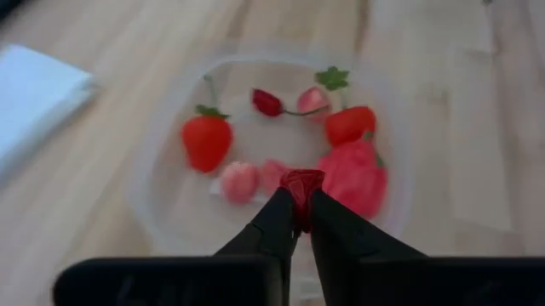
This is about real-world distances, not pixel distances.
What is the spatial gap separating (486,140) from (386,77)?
10.1 centimetres

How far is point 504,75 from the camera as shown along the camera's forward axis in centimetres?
26.2

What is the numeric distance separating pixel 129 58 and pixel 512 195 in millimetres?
367

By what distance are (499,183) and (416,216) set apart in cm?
7.4

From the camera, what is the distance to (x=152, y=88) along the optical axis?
26.6cm

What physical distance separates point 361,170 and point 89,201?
202 mm

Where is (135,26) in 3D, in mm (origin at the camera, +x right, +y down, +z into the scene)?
(-158, -147, 312)

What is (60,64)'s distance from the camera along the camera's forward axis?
0.27 metres

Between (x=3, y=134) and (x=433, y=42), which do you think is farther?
(x=433, y=42)

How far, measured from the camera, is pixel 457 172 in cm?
21.6

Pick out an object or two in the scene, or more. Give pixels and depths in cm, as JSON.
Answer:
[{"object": "strawberry", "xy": [206, 139], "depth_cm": 19.7}]

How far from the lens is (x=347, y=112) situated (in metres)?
0.20

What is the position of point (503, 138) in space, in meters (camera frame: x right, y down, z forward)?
(0.192, -0.014, 0.229)

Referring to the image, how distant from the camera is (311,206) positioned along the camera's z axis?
9.4 cm

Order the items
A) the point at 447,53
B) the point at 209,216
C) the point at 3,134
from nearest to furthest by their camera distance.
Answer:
the point at 209,216
the point at 3,134
the point at 447,53

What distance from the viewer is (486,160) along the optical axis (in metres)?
0.22

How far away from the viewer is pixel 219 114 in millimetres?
207

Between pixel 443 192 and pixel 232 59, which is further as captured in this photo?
pixel 232 59
